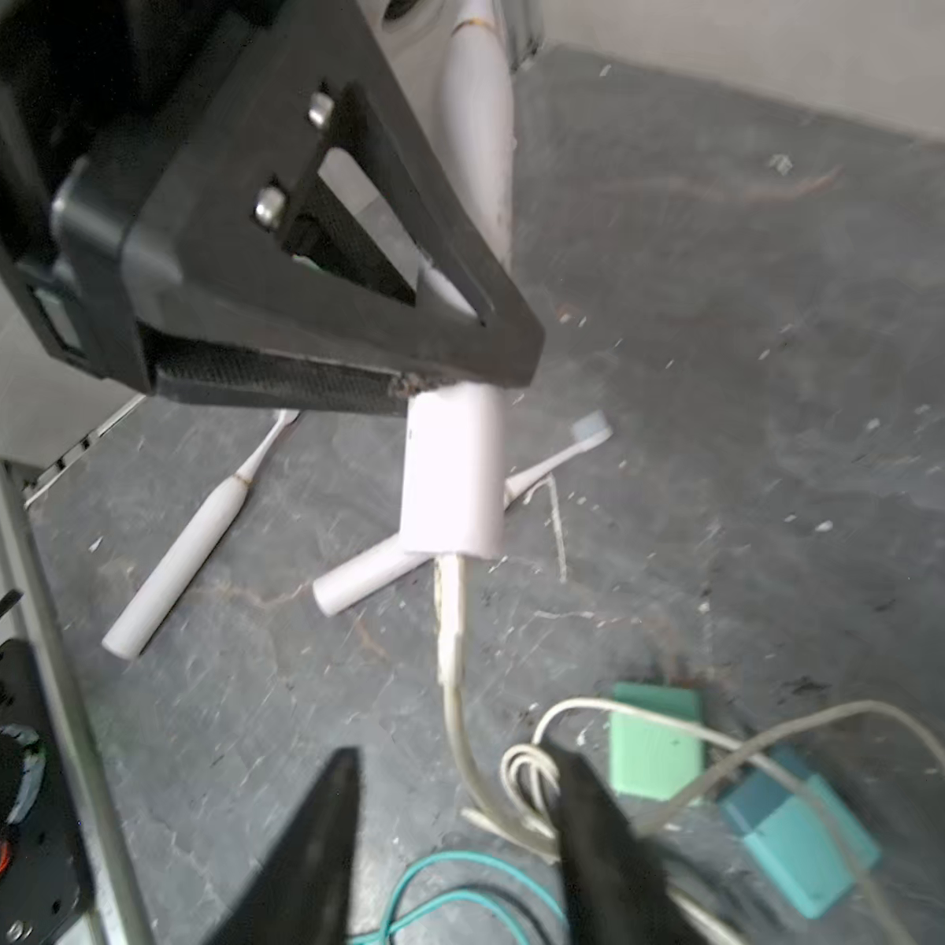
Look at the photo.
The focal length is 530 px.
### my fingertips and the green adapter at (653, 754): how far apart?
181 millimetres.

